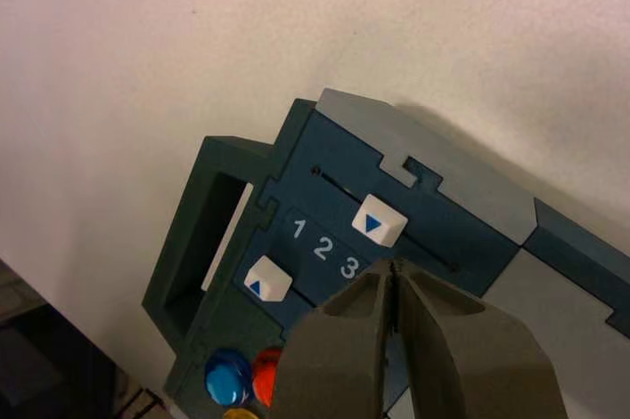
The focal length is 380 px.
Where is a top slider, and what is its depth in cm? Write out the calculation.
Position in the image: (380, 220)
Edges: (359, 209), (399, 235)
Span in pixels = sqrt((399 - 359)^2 + (235 - 209)^2) = 48 px
Actual span ≈ 1.9 cm
Distance from the camera = focal length * actual span / span in pixels = 380 * 1.9 / 48 = 15.0 cm
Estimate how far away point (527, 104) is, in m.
0.206
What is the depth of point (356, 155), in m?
0.155
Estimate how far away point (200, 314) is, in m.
0.207
